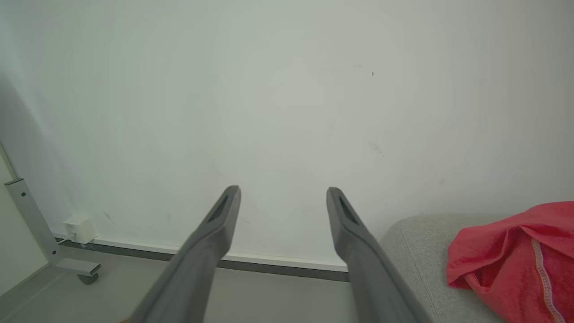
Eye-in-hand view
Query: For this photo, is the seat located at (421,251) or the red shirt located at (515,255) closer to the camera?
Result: The red shirt, by the look of it.
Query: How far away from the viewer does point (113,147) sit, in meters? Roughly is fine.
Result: 0.66 meters from the camera.
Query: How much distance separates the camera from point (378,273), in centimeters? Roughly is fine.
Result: It's 6 centimeters away.
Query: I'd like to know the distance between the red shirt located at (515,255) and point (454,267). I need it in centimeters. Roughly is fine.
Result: Somewhere around 7 centimeters.
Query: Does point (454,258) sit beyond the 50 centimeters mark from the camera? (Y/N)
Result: N
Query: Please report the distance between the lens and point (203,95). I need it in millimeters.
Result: Roughly 546 millimeters.
